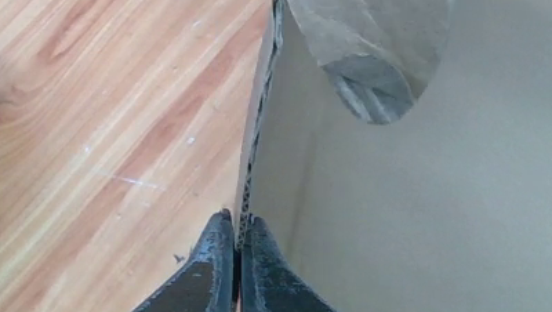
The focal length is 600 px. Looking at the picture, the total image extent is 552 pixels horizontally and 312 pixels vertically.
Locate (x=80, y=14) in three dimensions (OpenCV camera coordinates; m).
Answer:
(-0.118, -0.085, 0.352)

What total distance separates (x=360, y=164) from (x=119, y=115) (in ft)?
0.436

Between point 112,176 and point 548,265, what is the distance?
0.670ft

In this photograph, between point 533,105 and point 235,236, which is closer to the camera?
point 235,236

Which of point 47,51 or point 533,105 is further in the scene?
point 47,51

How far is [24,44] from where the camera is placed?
1.142ft

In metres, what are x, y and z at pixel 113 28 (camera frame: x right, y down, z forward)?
(-0.095, -0.074, 0.344)

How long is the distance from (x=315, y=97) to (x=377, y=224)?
0.068 meters

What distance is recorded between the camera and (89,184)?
11.85 inches

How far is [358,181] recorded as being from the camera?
0.879 ft

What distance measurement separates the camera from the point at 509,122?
0.276 meters

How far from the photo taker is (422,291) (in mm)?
246

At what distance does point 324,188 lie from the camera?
0.875 feet

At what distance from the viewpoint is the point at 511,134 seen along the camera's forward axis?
273mm

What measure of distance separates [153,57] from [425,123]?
0.152m

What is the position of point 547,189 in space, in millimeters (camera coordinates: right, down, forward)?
(116, 15, 261)

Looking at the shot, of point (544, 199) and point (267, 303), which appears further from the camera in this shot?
point (544, 199)

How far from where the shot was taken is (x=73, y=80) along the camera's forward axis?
0.331 m

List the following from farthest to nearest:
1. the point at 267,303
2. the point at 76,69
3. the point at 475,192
the point at 76,69 → the point at 475,192 → the point at 267,303

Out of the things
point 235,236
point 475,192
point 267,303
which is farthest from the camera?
point 475,192

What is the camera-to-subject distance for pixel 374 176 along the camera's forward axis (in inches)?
10.57

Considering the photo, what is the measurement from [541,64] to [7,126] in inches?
10.96

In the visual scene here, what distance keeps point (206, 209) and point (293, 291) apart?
0.193 m
